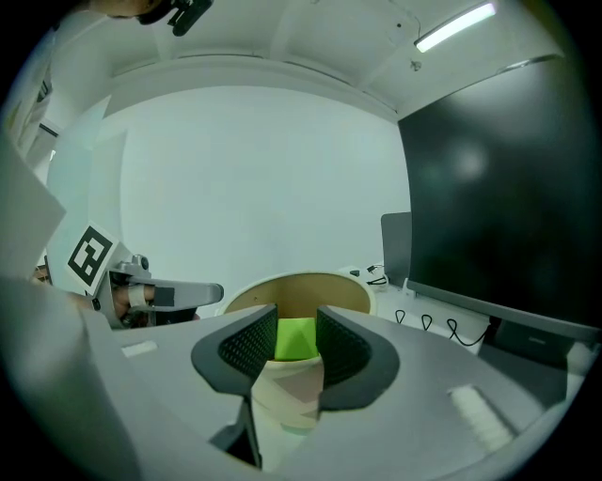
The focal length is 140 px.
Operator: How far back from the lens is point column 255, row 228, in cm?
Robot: ~106.7 cm.
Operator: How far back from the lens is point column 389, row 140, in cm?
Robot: ~166.7 cm.
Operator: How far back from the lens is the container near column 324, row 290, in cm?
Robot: ~22.3 cm.
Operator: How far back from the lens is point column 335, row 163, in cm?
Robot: ~131.3 cm.
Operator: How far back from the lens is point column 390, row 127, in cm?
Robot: ~170.8 cm.
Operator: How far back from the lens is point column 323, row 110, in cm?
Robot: ~127.9 cm.
